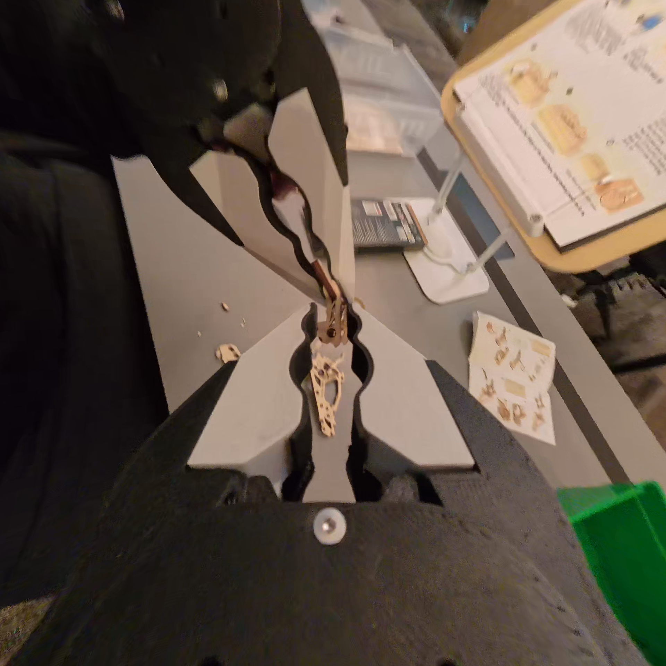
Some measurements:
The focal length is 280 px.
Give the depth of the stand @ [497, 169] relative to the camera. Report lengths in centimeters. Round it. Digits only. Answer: 35
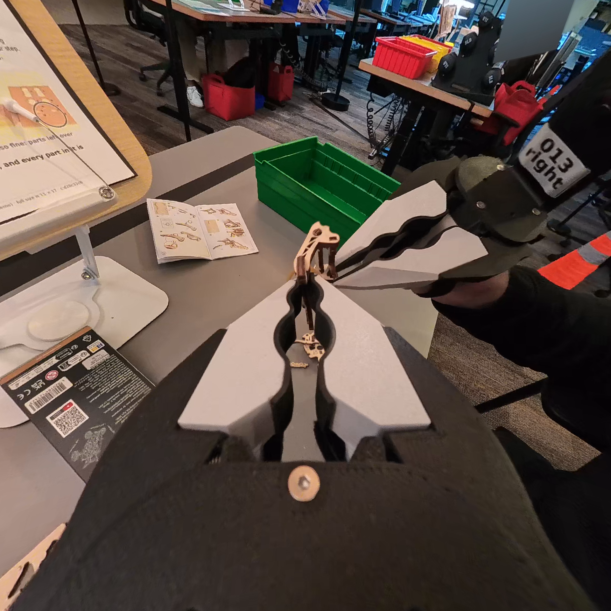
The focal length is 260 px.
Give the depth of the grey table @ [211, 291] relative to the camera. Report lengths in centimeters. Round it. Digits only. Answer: 43
